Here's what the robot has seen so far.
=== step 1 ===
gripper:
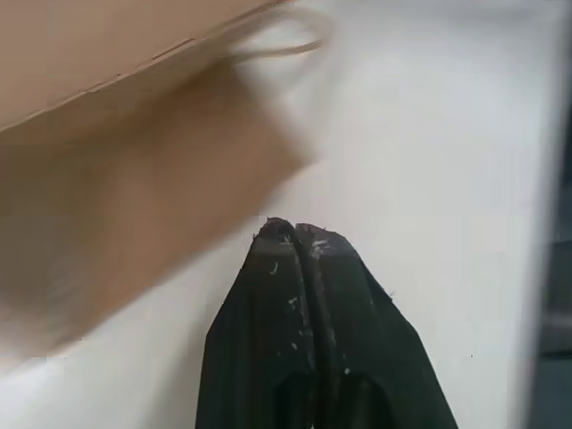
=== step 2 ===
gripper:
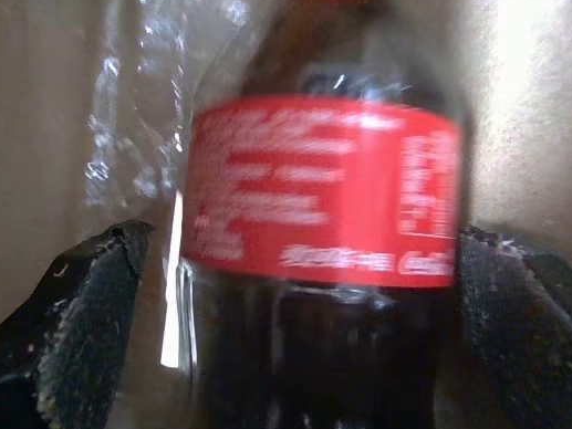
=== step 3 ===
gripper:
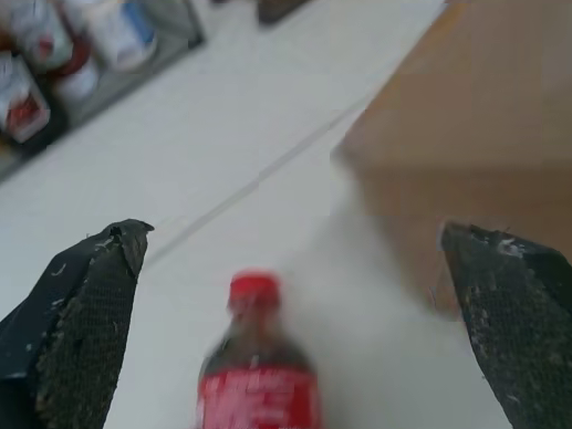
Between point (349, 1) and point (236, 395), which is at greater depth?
point (349, 1)
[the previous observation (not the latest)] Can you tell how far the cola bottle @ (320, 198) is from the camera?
73 mm
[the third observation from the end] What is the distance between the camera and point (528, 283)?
199 mm
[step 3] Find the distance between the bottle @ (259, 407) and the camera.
183 mm
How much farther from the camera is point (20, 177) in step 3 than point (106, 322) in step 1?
242 mm
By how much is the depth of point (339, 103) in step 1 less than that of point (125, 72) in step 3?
224 mm
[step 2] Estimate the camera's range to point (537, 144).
98 mm
